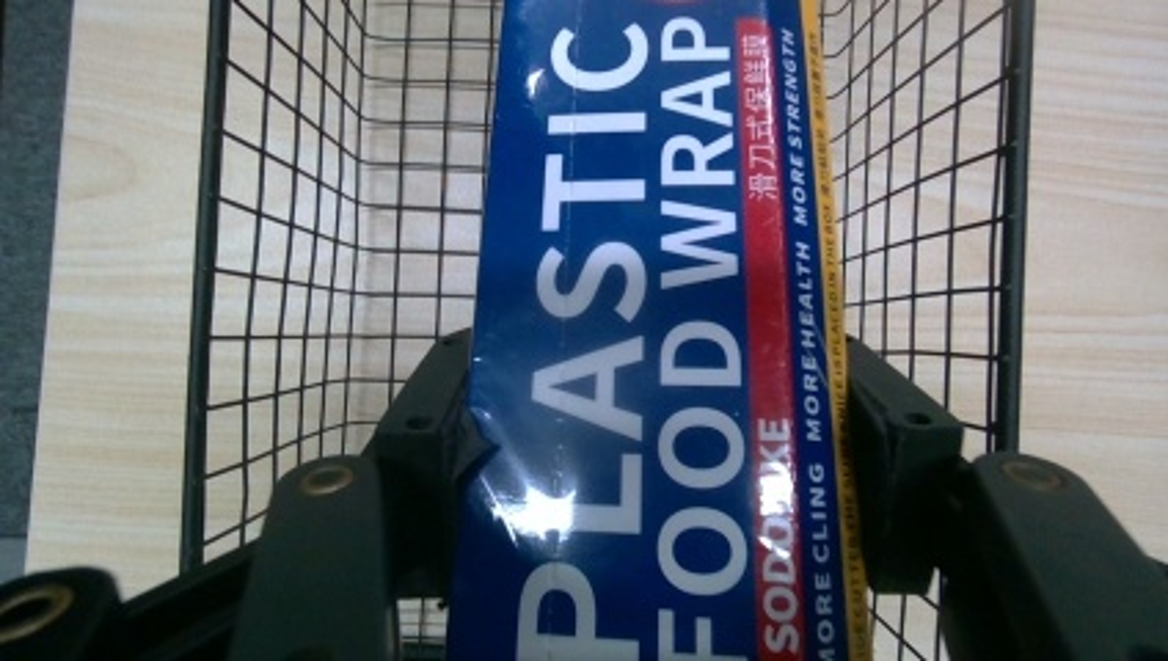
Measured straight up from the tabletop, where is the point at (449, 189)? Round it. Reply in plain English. Its height is 0 cm.
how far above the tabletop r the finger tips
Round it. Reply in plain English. The tips are 7 cm up.
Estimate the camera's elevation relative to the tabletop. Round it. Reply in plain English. The camera is at 19 cm.
